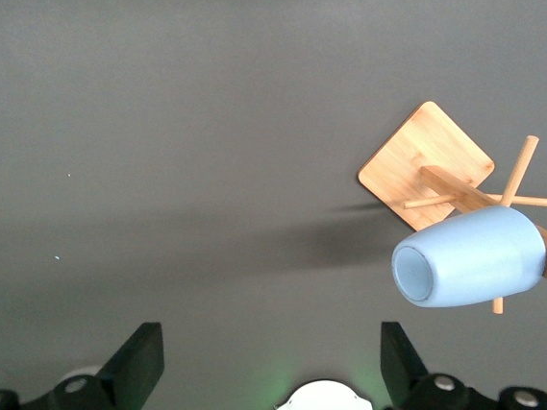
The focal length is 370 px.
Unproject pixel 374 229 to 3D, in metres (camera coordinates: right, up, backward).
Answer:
(0.168, -0.040, -0.613)

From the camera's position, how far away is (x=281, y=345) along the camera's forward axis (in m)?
0.687

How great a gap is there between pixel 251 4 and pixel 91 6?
0.220 metres

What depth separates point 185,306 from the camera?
2.182 feet

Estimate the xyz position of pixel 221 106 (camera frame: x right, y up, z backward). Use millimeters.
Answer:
(-77, 148, -557)

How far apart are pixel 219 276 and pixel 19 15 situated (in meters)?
0.479

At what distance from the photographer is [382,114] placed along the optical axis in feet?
1.822

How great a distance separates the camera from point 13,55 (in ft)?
1.778

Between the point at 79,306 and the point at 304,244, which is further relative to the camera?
the point at 79,306

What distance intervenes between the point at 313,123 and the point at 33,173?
1.463 ft

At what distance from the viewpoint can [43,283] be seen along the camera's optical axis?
656 millimetres

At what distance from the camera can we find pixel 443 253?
0.268 meters

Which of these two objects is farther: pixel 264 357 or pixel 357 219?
pixel 264 357

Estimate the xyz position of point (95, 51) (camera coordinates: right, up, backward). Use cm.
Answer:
(-25.3, 22.0, -53.7)

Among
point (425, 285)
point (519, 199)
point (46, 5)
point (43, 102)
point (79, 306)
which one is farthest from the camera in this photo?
point (79, 306)

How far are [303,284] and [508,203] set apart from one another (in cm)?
36.7

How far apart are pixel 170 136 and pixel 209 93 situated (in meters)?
0.089

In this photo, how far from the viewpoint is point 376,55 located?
52.9 centimetres

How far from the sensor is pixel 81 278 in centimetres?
65.2

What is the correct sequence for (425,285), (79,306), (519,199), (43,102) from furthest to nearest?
(79,306)
(43,102)
(519,199)
(425,285)

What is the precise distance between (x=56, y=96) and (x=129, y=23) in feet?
0.509

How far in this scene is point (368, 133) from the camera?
0.565m

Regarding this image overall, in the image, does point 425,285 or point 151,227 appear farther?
point 151,227
